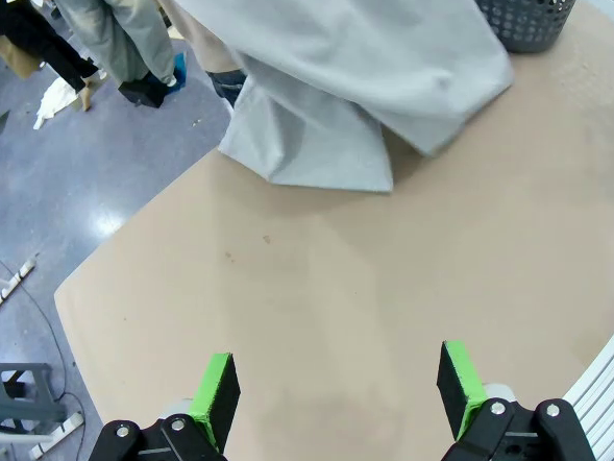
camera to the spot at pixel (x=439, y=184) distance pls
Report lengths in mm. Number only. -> 470
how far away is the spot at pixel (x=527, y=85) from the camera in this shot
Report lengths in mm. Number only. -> 489
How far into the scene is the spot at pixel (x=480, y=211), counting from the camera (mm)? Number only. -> 444
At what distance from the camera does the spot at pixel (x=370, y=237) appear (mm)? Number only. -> 467
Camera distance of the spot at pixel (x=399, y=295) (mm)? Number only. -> 434
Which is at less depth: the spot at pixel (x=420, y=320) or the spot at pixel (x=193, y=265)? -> spot at pixel (x=420, y=320)
